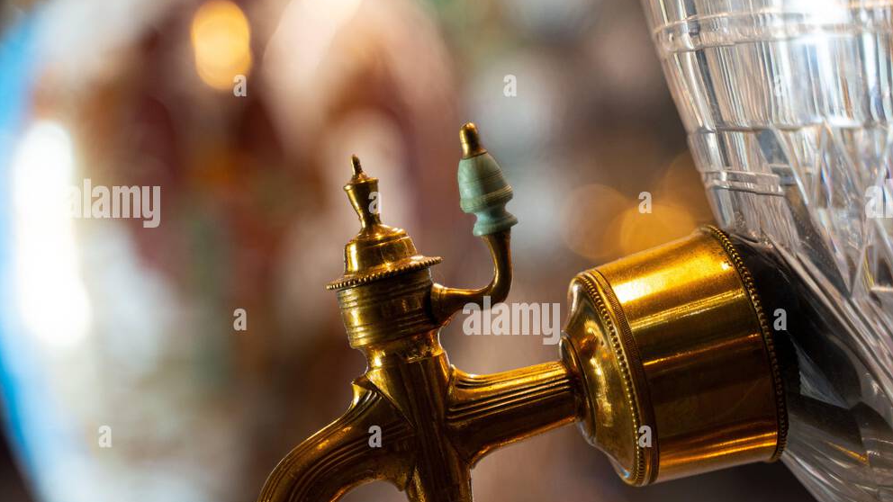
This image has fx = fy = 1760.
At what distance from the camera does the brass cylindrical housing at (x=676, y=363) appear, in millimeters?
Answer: 388
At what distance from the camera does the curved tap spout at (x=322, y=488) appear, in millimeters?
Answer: 394
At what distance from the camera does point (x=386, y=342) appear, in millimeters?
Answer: 395
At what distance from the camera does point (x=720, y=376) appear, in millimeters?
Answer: 390
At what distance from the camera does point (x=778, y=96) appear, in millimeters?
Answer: 362
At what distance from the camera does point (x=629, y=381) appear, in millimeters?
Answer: 387
